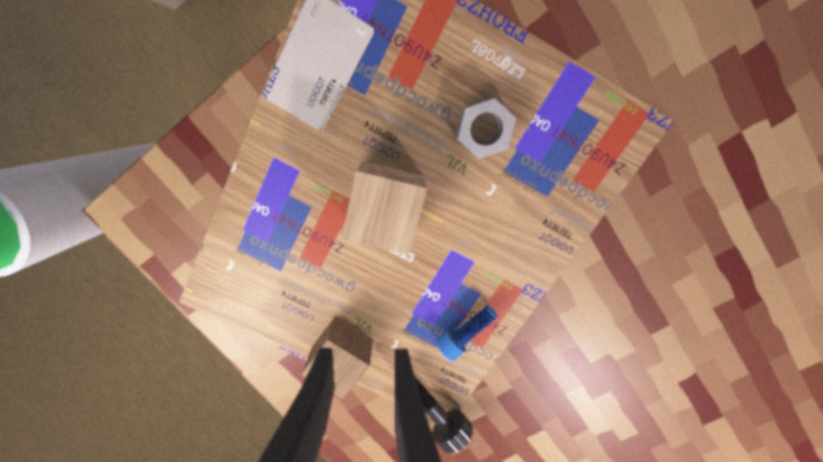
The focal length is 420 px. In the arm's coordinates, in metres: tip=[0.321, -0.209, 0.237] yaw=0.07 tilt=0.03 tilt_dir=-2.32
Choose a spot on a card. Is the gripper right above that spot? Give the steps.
Card: pixel (317, 61)
Spot straight below the gripper: (384, 225)
Gap right in the picture: about -0.052 m
Gap up in the picture: about 0.116 m
Picture right, in the arm's axes = (cos(yaw), sin(yaw)) = (cos(0.07), sin(0.07)) = (0.998, 0.070)
Picture up, in the arm's axes = (-sin(yaw), cos(yaw)) = (-0.070, 0.998)
Move = gap right * picture right + gap up * picture up = -0.052 * (0.998, 0.070) + 0.116 * (-0.070, 0.998) = (-0.060, 0.112) m
Goal = tip + move = (0.321, -0.209) + (-0.060, 0.112) = (0.261, -0.097) m
Distance to move = sqrt((-0.060)^2 + 0.112^2) = 0.127 m
Lined up (within 0.02 m)? 0.127 >= 0.02, so no
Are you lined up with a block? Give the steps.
Block: pixel (385, 207)
Spot straight below the gripper: (384, 225)
Gap right in the picture: about 0.001 m
Gap up in the picture: about 0.014 m
Picture right, in the arm's axes = (cos(yaw), sin(yaw)) = (cos(0.07), sin(0.07)) = (0.998, 0.070)
Picture up, in the arm's axes = (-sin(yaw), cos(yaw)) = (-0.070, 0.998)
Move = gap right * picture right + gap up * picture up = 0.001 * (0.998, 0.070) + 0.014 * (-0.070, 0.998) = (0.000, 0.014) m
Goal = tip + move = (0.321, -0.209) + (0.000, 0.014) = (0.321, -0.195) m
Distance to move = sqrt(0.000^2 + 0.014^2) = 0.014 m
Lined up (within 0.02 m)? 0.014 < 0.02, so yes
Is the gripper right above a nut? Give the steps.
Nut: pixel (501, 131)
Spot straight below the gripper: (384, 225)
Gap right in the picture: about 0.088 m
Gap up in the picture: about 0.064 m
Picture right, in the arm's axes = (cos(yaw), sin(yaw)) = (cos(0.07), sin(0.07)) = (0.998, 0.070)
Picture up, in the arm's axes = (-sin(yaw), cos(yaw)) = (-0.070, 0.998)
Move = gap right * picture right + gap up * picture up = 0.088 * (0.998, 0.070) + 0.064 * (-0.070, 0.998) = (0.083, 0.070) m
Goal = tip + move = (0.321, -0.209) + (0.083, 0.070) = (0.404, -0.139) m
Distance to move = sqrt(0.083^2 + 0.070^2) = 0.109 m
Lined up (within 0.02 m)? 0.109 >= 0.02, so no
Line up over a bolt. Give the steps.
Bolt: pixel (465, 333)
Spot straight below the gripper: (384, 225)
Gap right in the picture: about 0.069 m
Gap up in the picture: about -0.110 m
Picture right, in the arm's axes = (cos(yaw), sin(yaw)) = (cos(0.07), sin(0.07)) = (0.998, 0.070)
Picture up, in the arm's axes = (-sin(yaw), cos(yaw)) = (-0.070, 0.998)
Move = gap right * picture right + gap up * picture up = 0.069 * (0.998, 0.070) + (-0.110) * (-0.070, 0.998) = (0.077, -0.105) m
Goal = tip + move = (0.321, -0.209) + (0.077, -0.105) = (0.398, -0.314) m
Distance to move = sqrt(0.077^2 + (-0.105)^2) = 0.130 m
Lined up already (within 0.02 m)? 0.130 >= 0.02, so no
